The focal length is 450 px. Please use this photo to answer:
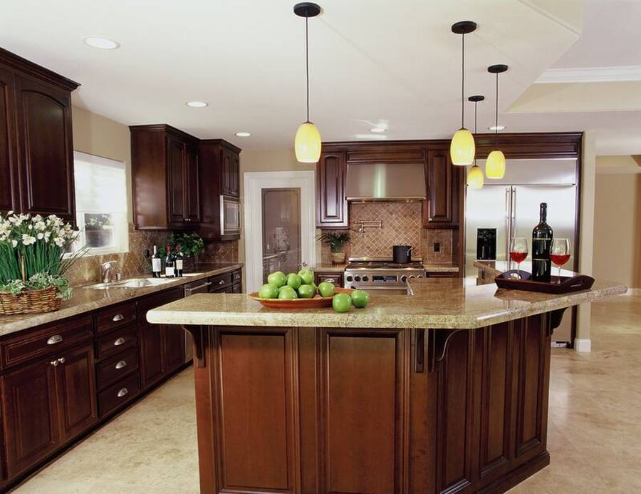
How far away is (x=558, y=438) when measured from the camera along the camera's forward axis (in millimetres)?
2975

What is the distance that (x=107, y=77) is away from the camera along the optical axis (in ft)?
9.85

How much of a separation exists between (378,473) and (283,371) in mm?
627

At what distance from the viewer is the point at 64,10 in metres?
2.08

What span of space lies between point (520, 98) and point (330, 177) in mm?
2207

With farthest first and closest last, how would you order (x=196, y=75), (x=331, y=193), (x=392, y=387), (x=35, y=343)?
1. (x=331, y=193)
2. (x=196, y=75)
3. (x=35, y=343)
4. (x=392, y=387)

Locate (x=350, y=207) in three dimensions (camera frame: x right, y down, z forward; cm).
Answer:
(37, -50, 567)

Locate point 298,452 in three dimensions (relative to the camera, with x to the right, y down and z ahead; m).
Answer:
(-0.10, 0.94, 2.06)

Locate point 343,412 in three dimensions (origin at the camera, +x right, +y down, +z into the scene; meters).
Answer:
(0.10, 0.75, 2.03)

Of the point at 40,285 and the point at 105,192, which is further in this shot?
the point at 105,192

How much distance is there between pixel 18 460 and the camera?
240cm

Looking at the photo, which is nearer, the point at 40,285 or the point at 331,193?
the point at 40,285

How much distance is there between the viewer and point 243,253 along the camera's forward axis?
595 cm

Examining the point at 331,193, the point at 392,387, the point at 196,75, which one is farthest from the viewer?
the point at 331,193

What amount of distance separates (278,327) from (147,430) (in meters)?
1.73

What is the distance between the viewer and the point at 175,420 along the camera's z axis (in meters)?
3.26

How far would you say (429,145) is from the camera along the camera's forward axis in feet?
17.1

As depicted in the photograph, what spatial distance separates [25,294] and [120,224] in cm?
194

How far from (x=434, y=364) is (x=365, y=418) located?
15.5 inches

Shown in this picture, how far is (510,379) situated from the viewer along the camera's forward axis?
2344 mm

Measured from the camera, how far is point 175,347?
4133mm

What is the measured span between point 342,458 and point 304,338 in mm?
577

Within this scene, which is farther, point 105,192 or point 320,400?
point 105,192
